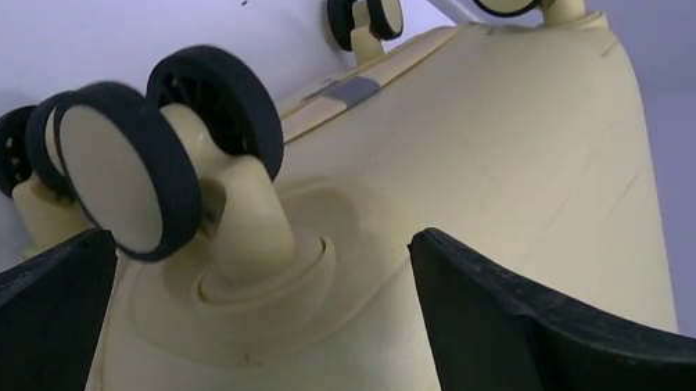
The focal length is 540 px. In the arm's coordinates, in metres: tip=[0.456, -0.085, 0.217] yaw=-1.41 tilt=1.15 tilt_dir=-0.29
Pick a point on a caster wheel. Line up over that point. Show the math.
Caster wheel: pixel (204, 78)
Where the gripper would land: (251, 231)
Offset right in the picture ≈ -0.006 m
Offset up in the picture ≈ 0.045 m
Picture right, in the arm's axes = (cos(yaw), sin(yaw)) = (cos(-1.41), sin(-1.41)) = (0.160, -0.987)
Picture up, in the arm's axes = (-sin(yaw), cos(yaw)) = (0.987, 0.160)
Move = offset right × picture right + offset up × picture up = -0.006 × (0.160, -0.987) + 0.045 × (0.987, 0.160) = (0.043, 0.013) m
Goal = tip + move = (0.456, -0.085) + (0.043, 0.013) = (0.499, -0.072) m
Length of the move = √(0.043² + 0.013²) = 0.045 m
Already lined up (within 0.02 m)? 0.045 ≥ 0.02, so no
